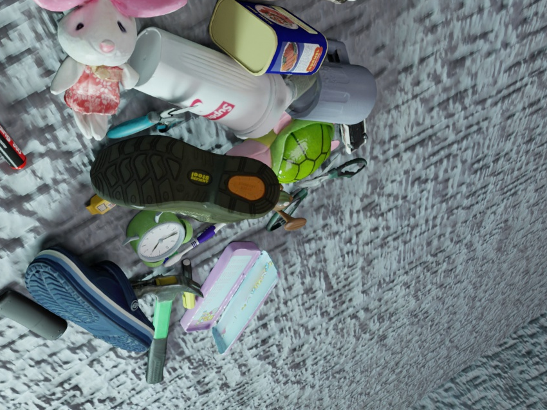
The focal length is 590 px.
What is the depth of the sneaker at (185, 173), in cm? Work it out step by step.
Edges: (93, 160), (279, 198)
Actual size across the line of sight ≈ 24.9 cm
Apparent size = √((279 - 93)² + (198 - 160)²) = 190 px
Depth = focal length × actual size / apparent size = 590 × 24.9 / 190 = 77.3 cm
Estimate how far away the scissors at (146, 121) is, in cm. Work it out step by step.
Edges: (109, 128), (195, 107)
Actual size across the line of sight ≈ 10.6 cm
Apparent size = √((195 - 109)² + (128 - 107)²) = 89 px
Depth = focal length × actual size / apparent size = 590 × 10.6 / 89 = 70.3 cm
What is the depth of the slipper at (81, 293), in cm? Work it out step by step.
Edges: (30, 262), (154, 333)
Actual size across the line of sight ≈ 20.9 cm
Apparent size = √((154 - 30)² + (333 - 262)²) = 143 px
Depth = focal length × actual size / apparent size = 590 × 20.9 / 143 = 86.2 cm
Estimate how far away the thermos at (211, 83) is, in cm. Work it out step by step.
Edges: (130, 56), (282, 115)
Actual size across the line of sight ≈ 20.0 cm
Apparent size = √((282 - 130)² + (115 - 56)²) = 163 px
Depth = focal length × actual size / apparent size = 590 × 20.0 / 163 = 72.4 cm
